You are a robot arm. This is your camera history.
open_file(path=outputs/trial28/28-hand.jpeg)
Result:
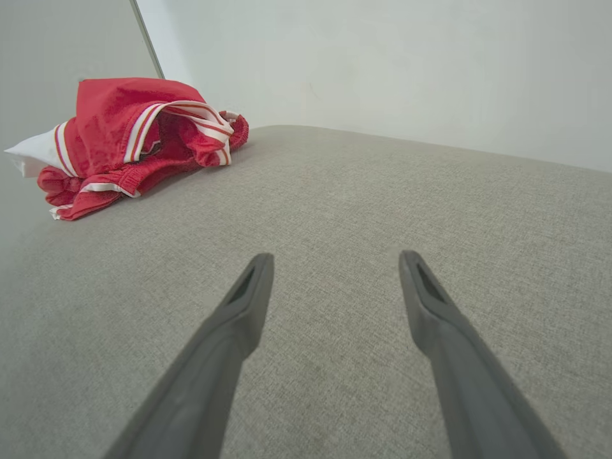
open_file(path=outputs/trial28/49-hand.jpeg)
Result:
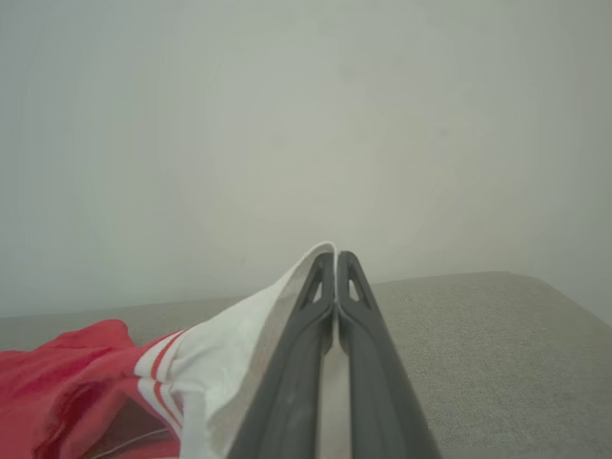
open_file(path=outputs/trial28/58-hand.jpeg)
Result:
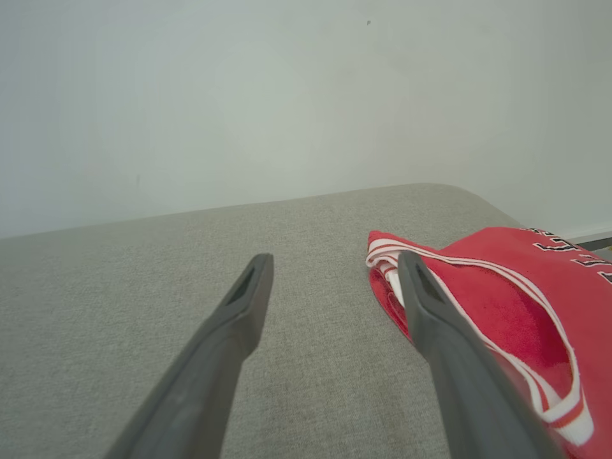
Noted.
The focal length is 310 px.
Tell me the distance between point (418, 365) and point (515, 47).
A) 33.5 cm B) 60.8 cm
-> B)
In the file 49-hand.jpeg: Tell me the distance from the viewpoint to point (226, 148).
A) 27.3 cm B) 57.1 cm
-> B)
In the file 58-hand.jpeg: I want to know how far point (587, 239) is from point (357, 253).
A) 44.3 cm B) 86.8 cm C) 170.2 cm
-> B)
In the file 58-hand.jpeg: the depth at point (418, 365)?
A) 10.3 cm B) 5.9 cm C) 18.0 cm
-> C)
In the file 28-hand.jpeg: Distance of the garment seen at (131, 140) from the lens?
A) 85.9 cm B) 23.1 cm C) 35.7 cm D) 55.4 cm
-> C)
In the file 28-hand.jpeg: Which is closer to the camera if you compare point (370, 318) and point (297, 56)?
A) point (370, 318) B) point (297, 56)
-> A)
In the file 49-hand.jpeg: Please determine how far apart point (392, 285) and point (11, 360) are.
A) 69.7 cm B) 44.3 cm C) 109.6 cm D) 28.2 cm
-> B)
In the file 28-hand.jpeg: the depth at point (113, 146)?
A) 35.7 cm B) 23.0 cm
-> A)
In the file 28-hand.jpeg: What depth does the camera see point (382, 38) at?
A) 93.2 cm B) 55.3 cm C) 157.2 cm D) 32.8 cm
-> B)
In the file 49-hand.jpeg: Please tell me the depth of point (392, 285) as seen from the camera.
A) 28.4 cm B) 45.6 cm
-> B)
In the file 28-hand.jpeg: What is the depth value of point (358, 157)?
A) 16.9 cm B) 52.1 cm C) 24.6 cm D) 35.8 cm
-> D)
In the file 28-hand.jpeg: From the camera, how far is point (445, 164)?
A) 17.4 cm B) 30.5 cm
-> B)
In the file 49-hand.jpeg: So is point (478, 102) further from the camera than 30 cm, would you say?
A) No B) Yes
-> B)
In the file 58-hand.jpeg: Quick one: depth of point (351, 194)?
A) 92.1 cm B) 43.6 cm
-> B)
